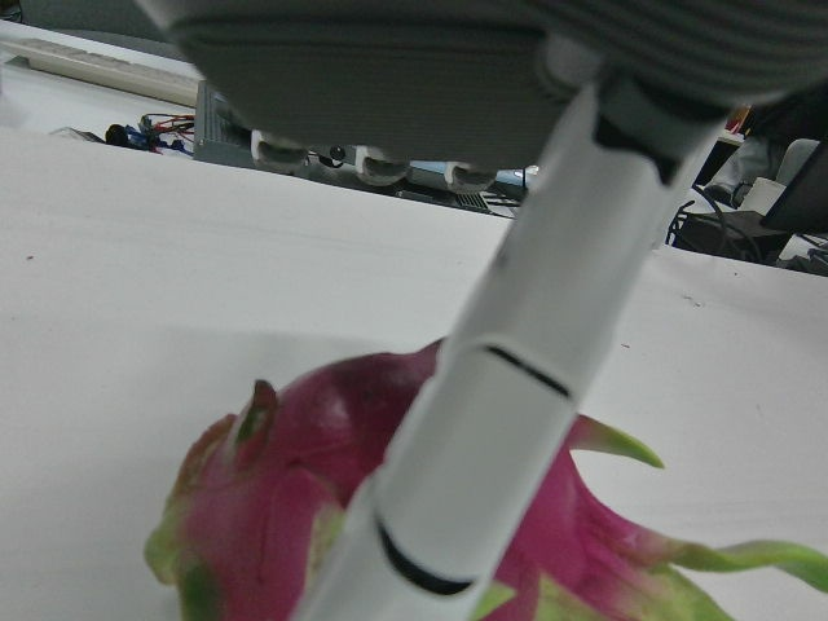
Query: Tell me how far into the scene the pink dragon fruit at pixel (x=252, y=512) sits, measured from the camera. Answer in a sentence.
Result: The pink dragon fruit at pixel (x=252, y=512) sits about 0.151 m away.
